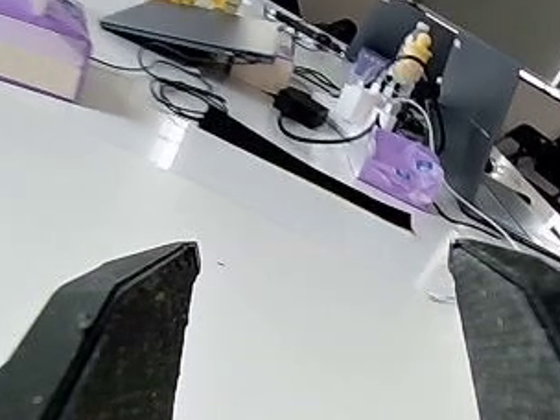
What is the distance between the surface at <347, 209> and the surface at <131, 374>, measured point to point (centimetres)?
58.1cm.
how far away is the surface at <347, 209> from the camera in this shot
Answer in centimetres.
64.6cm.
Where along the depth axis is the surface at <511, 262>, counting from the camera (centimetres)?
7.9cm.
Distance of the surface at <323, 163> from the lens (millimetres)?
748mm.
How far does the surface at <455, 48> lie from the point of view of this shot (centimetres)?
105.1cm.
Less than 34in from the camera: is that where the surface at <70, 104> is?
Yep.
